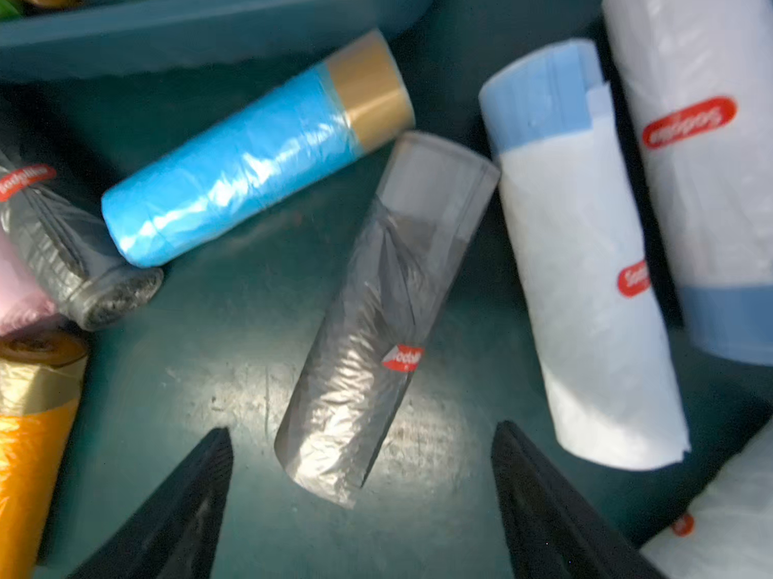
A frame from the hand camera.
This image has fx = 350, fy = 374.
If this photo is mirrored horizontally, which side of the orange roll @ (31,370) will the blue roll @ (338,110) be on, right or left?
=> left
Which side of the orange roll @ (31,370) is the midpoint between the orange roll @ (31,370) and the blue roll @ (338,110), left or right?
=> right
